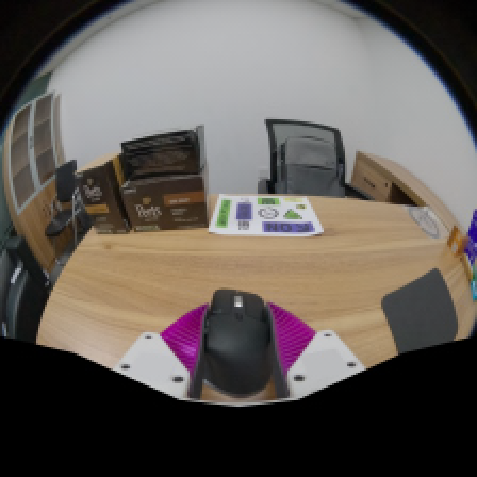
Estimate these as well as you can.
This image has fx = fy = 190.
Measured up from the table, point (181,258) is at 0.00 metres.
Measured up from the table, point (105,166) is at 0.14 metres.
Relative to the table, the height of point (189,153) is 0.13 metres.
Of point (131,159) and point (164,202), point (164,202) is lower.
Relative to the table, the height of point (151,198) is 0.07 metres.
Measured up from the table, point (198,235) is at 0.00 metres.
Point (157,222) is 0.02 metres above the table.
